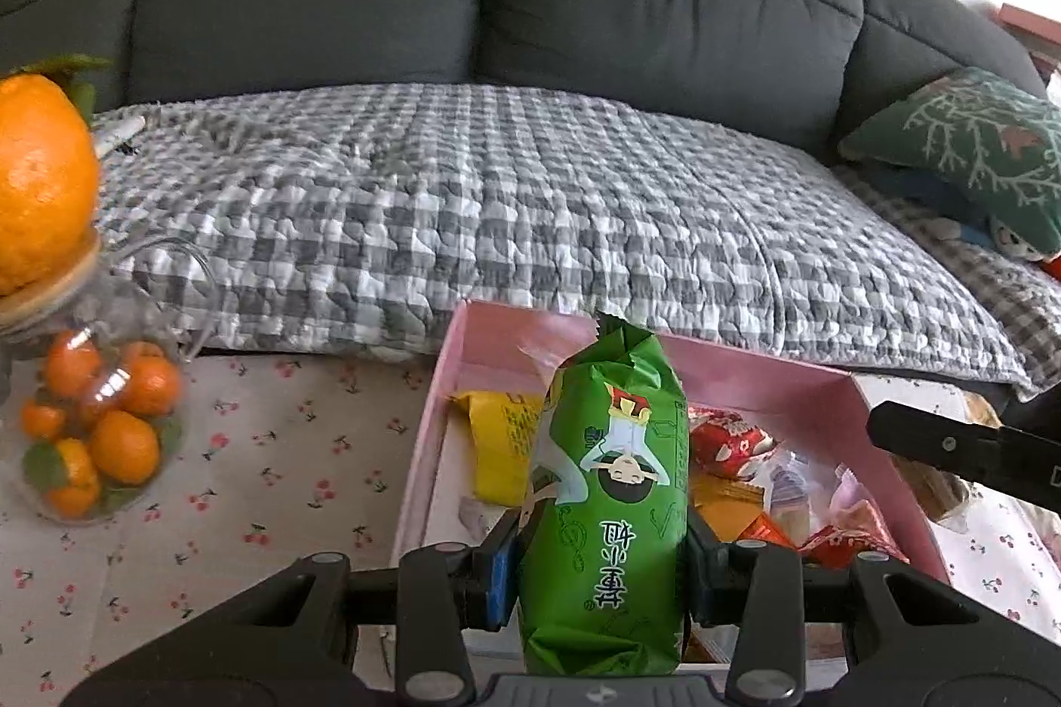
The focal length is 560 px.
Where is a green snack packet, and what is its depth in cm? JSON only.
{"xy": [601, 604], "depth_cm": 10.8}
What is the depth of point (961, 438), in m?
0.152
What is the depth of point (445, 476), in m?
0.256
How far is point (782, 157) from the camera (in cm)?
70.1
